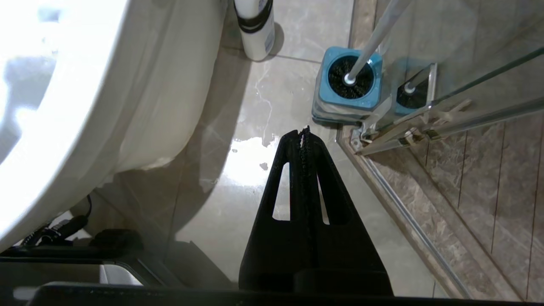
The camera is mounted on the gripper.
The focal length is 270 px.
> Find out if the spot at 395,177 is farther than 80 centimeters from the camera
No.
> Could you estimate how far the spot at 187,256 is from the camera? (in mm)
540 millimeters.
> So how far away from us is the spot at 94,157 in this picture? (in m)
0.234 meters.
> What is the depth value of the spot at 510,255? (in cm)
49.6 centimeters.
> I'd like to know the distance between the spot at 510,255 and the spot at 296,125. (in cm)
46.5 centimeters.
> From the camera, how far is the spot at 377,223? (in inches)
20.8 inches.
